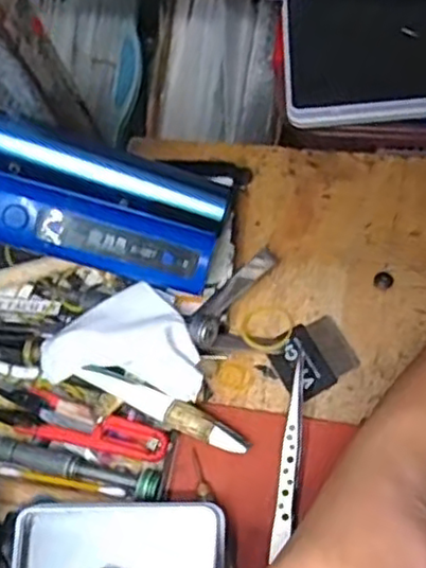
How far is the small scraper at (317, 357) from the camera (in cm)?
38.7
